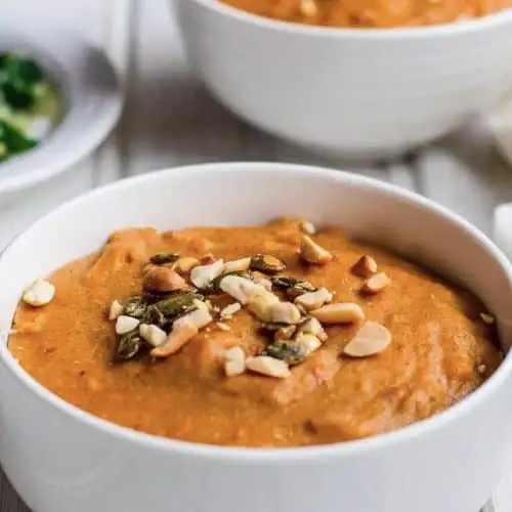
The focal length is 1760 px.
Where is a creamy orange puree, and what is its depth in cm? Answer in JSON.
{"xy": [251, 399], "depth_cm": 42.2}
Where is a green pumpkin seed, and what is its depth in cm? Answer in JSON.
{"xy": [286, 352], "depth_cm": 43.1}
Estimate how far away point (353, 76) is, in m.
0.58
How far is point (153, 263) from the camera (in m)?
0.49
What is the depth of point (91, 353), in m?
0.44
